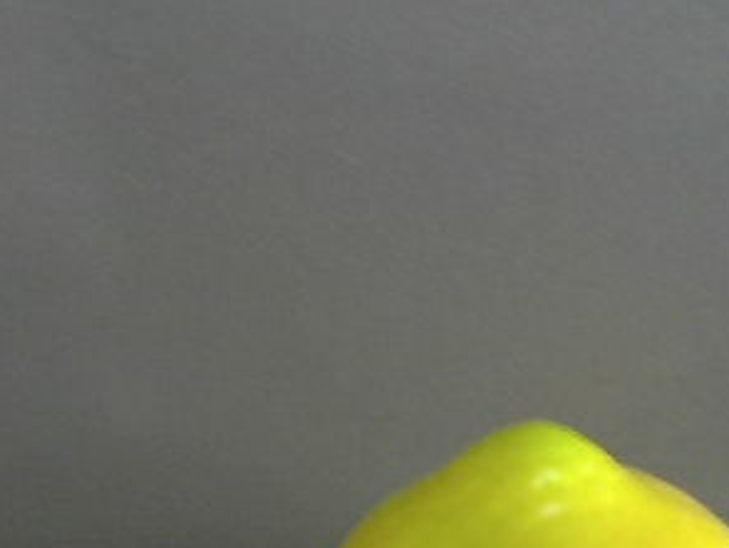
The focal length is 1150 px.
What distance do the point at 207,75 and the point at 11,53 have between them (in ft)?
0.104

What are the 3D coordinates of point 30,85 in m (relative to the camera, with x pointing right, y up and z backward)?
(-0.054, 0.031, -0.187)

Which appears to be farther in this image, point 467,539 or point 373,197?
point 373,197

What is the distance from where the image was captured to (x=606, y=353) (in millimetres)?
187

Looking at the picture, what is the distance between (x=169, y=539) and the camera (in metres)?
0.196

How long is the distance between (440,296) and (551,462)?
58 millimetres

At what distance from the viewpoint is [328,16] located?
0.182 meters

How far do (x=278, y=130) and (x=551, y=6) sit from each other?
48 mm

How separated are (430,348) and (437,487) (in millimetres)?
54

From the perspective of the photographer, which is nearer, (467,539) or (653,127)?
(467,539)

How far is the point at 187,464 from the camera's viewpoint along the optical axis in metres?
0.194

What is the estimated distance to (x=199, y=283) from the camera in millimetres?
190

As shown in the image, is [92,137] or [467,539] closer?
[467,539]

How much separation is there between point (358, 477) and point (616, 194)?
0.063 m

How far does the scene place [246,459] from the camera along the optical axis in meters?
0.193

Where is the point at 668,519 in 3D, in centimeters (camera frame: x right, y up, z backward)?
(3.4, -2.7, -12.9)

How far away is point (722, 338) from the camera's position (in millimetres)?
186

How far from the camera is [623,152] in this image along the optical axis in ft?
0.599

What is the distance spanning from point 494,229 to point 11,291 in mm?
80

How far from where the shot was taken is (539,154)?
0.183 m

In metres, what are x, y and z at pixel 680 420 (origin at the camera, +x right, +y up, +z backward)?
(0.052, -0.024, -0.188)
